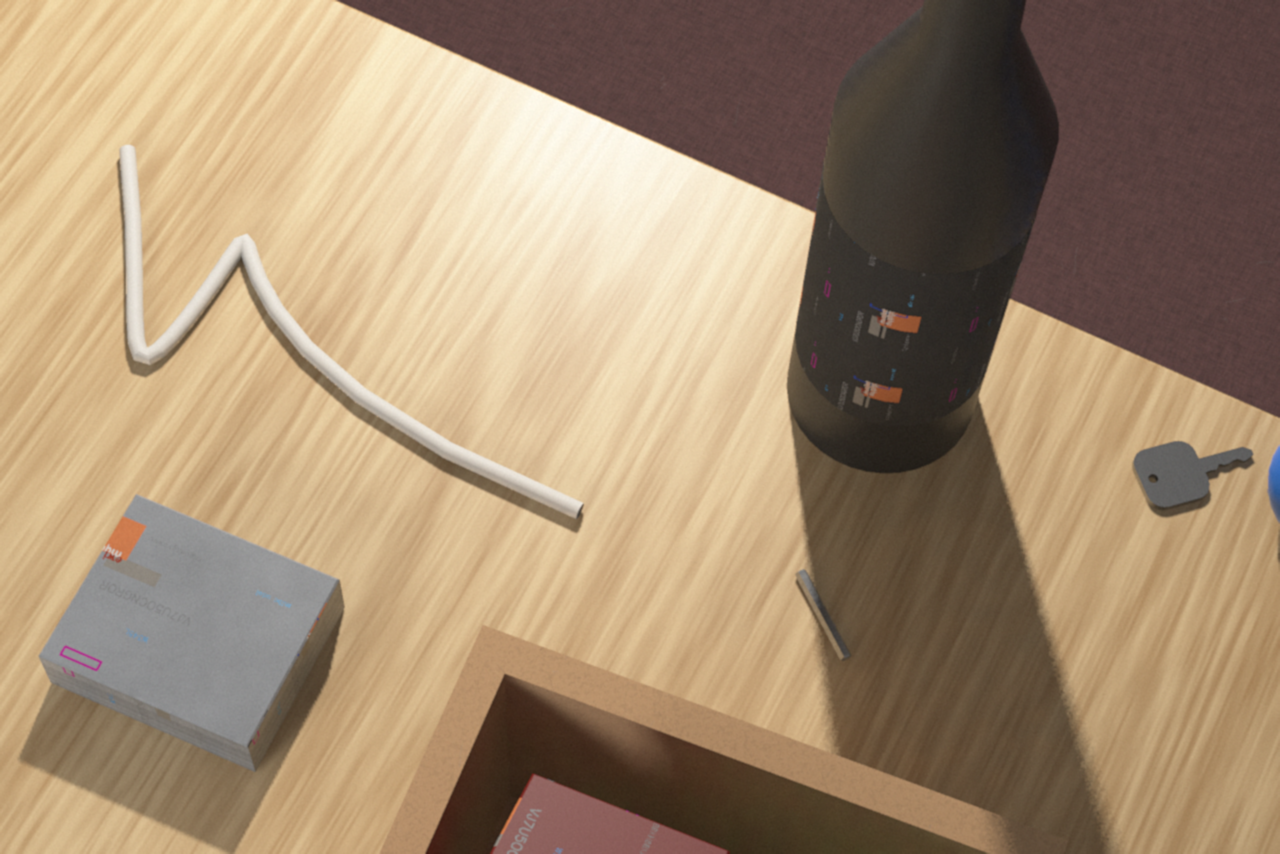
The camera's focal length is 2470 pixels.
- camera to the key located at (1179, 472) distance pls
[A] 1650 mm [B] 975 mm
- [B]
- Determine the distance from the box located at (194, 632) to the key located at (1179, 472).
[A] 203 mm [B] 387 mm
- [B]
- Tell me the distance between point (545, 497) and point (194, 714).
[A] 548 mm [B] 297 mm [C] 161 mm [D] 87 mm
- [C]
- Point (443, 735) closer than point (1272, 404)?
[A] No [B] Yes
- [B]
- Give me the range from the camera to the box located at (194, 632).
[A] 224 mm [B] 357 mm [C] 568 mm [D] 904 mm
- [D]
